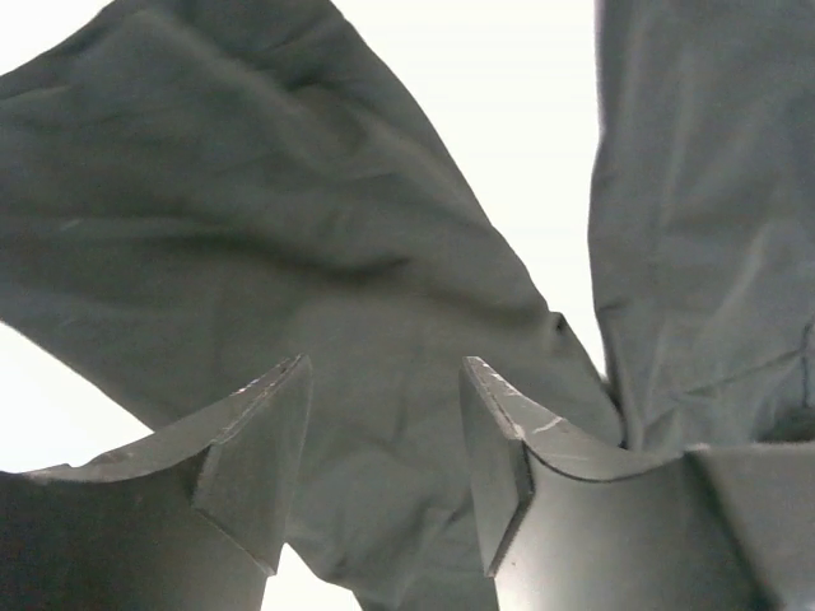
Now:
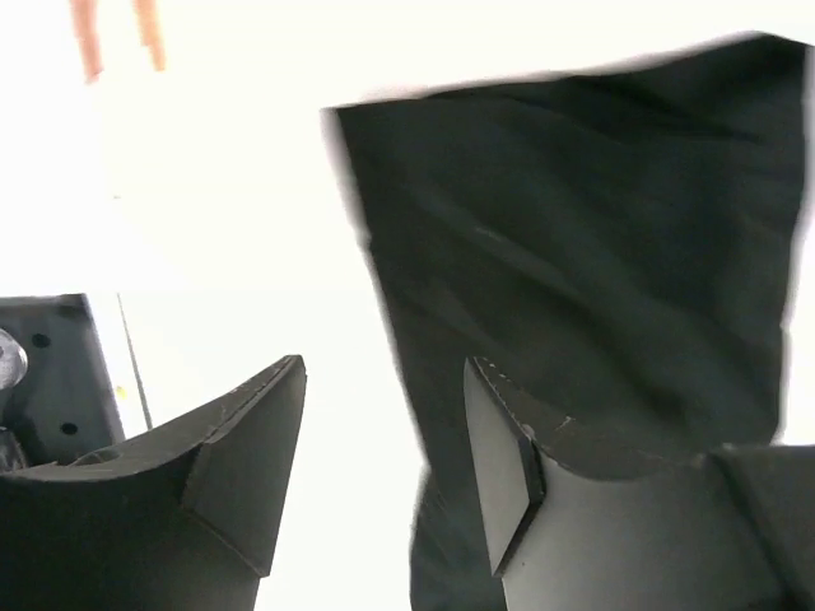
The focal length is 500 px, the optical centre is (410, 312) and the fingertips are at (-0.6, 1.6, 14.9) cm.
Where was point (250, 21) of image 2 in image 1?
out of view
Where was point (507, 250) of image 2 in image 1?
[112, 228]
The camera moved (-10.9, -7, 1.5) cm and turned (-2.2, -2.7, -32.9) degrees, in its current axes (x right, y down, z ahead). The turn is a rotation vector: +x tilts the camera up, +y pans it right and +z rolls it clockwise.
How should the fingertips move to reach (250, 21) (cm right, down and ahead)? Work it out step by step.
In image 1: out of view, so can't triangulate
Estimated depth ≈ 14.9 cm
Right of the camera ≈ -4.9 cm
Down from the camera ≈ -8.8 cm
Offset = (right, down, depth) - fingertips = (-4.9, -8.8, 14.9) - (-0.6, 1.6, 14.9) = (-4.3, -10.4, 0.0) cm
Is that point where the fingertips would close? no
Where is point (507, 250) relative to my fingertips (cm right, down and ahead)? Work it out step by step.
In image 1: (112, 228)
Lens distortion: small
Corrected for the turn = (112, 228) rotated by (2.2, 2.7, 32.9) degrees = (235, 70)
Shift in x = 235 - 507 = -272 px
Pixels from centre = 235 - 410 = -175 px
Depth = (focal length * move right - pixels from centre * move ahead) / shift = (500 * (-10.9) - (-175) * 1.5) / (-272) = (-5450 - (-262.5)) / (-272) = -5187.5 / (-272) = 19.1 cm
Right of the camera = (x - centre x) * depth / focal length = (507 - 410) * 19.1 / 500 = 3.7 cm
Down from the camera = (y - centre y) * depth / focal length = (250 - 312) * 19.1 / 500 = -2.4 cm
Offset = (right, down, depth) - fingertips = (3.7, -2.4, 19.1) - (-0.6, 1.6, 14.9) = (4.3, -4.0, 4.2) cm
Is that point where the fingertips would close? no
